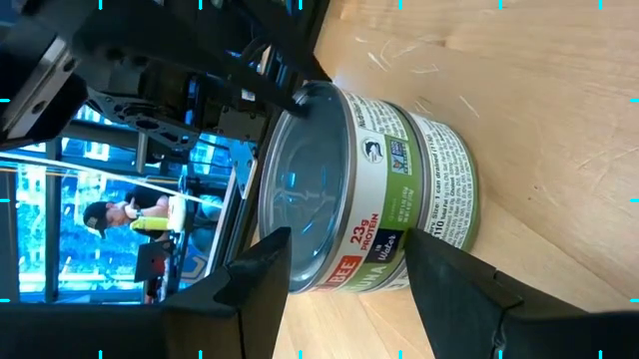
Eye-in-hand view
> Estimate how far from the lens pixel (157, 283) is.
Approx. 222.6 cm
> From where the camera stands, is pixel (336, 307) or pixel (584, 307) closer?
Pixel (584, 307)
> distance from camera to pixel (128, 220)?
Approx. 250.0 cm
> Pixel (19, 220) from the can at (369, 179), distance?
Approx. 338.4 cm
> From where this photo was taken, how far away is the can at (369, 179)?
Approx. 10.9 cm
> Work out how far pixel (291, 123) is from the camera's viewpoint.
Approx. 14.8 cm
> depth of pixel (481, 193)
Approx. 13.5 cm
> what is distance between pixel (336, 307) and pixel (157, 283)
Approx. 239.3 cm
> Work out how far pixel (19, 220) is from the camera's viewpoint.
Approx. 249.4 cm
